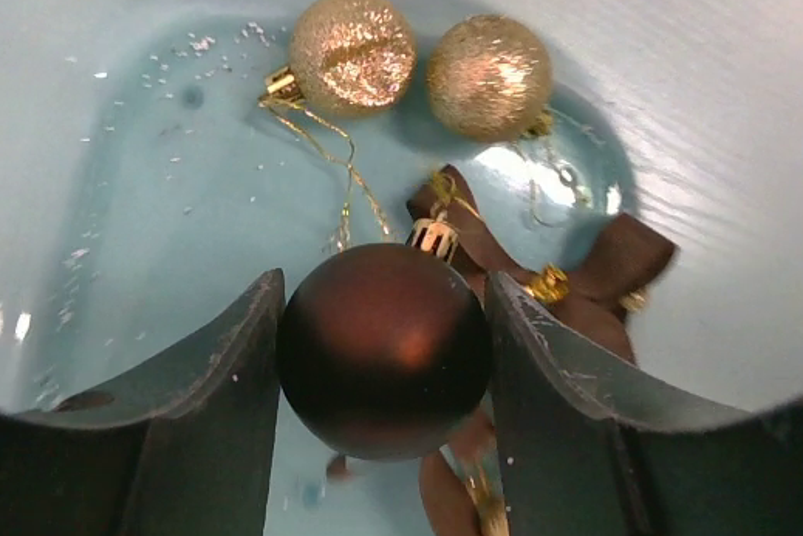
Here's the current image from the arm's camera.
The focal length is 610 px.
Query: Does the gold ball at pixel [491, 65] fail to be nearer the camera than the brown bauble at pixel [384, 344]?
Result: Yes
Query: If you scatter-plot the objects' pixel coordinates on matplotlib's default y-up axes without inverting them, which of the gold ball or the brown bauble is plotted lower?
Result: The gold ball
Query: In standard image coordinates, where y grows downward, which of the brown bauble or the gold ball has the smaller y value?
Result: The gold ball
